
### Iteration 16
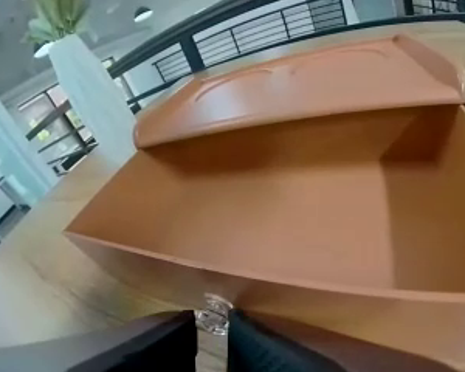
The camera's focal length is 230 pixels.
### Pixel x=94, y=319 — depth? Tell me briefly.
Pixel x=94, y=319 is at a depth of 164 millimeters.

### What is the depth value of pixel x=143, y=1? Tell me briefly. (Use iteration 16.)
The camera is separated from pixel x=143, y=1 by 4399 millimeters.


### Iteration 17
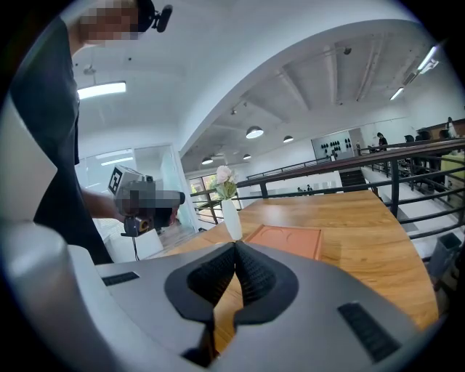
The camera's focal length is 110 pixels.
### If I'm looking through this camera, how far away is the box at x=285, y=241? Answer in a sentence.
As far as I can tell, the box at x=285, y=241 is 315 millimeters from the camera.

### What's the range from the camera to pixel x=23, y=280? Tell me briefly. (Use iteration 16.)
Looking through the camera, pixel x=23, y=280 is about 242 millimeters away.

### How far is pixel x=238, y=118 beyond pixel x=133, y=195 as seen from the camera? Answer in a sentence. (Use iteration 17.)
The additional distance from the camera to pixel x=238, y=118, beyond pixel x=133, y=195, is 3895 millimeters.

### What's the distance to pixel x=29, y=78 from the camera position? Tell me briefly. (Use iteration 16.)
Looking through the camera, pixel x=29, y=78 is about 3392 millimeters away.

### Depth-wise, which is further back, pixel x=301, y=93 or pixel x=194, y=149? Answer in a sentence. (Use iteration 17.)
Of pixel x=301, y=93 and pixel x=194, y=149, the more remote from the camera is pixel x=194, y=149.

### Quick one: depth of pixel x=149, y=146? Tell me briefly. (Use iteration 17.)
Along the camera's viewing axis, pixel x=149, y=146 is 2241 millimeters out.

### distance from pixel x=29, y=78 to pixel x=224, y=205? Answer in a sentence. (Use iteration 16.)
Measured point to point, pixel x=29, y=78 and pixel x=224, y=205 are 5450 millimeters apart.

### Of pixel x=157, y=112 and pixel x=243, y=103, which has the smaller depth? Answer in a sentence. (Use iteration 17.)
Weighing pixel x=157, y=112 against pixel x=243, y=103 for camera distance, the nearer is pixel x=157, y=112.

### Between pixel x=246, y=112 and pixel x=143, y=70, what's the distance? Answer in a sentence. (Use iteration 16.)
The direct distance between pixel x=246, y=112 and pixel x=143, y=70 works out to 6349 millimeters.

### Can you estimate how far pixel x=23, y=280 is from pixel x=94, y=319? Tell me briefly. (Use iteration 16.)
The 3D distance between pixel x=94, y=319 and pixel x=23, y=280 comes to 191 millimeters.

